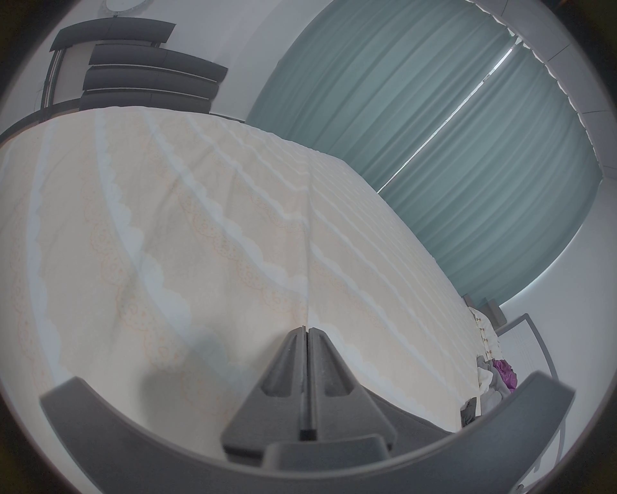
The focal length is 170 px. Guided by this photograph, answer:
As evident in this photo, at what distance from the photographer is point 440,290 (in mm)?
508

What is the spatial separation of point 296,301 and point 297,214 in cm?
12.2

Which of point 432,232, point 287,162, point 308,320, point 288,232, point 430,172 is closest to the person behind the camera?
point 308,320

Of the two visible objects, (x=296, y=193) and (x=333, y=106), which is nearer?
(x=296, y=193)

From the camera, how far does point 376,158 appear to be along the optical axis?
3.932 ft

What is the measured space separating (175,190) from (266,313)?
136 mm

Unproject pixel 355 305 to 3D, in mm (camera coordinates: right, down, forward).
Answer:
(51, 63, 170)

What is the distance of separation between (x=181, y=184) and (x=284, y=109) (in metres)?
1.898

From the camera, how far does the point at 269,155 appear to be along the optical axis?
30.0 cm

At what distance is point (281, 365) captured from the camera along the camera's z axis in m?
0.062

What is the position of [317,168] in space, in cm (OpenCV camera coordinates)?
(2.7, -22.8, 45.7)

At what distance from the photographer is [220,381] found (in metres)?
0.066

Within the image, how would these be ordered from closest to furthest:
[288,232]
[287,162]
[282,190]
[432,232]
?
[288,232] < [282,190] < [287,162] < [432,232]

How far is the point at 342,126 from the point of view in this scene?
4.057ft

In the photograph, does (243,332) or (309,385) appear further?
(243,332)

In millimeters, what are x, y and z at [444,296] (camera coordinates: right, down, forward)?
(516, 187, 506)

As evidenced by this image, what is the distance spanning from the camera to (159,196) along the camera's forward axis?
0.358 ft

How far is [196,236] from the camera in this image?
4.42 inches

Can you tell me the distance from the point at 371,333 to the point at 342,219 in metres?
0.201

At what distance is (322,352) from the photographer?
0.071 meters

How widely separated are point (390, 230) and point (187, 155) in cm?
56.4

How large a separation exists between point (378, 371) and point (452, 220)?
1516 millimetres

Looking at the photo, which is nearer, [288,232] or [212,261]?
[212,261]
